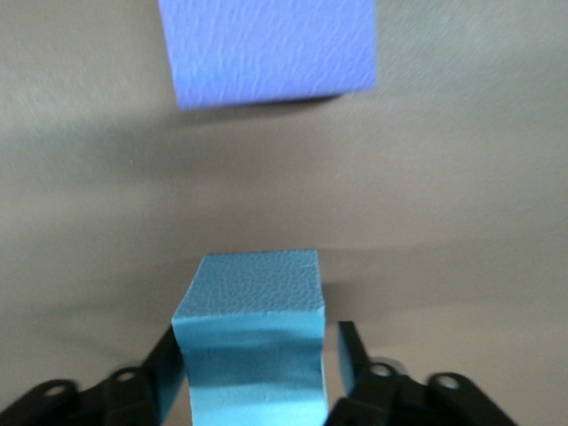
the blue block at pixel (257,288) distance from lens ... 5 inches
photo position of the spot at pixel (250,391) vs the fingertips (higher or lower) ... lower
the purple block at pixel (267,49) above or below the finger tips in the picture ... above
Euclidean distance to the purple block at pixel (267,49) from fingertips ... 5 inches
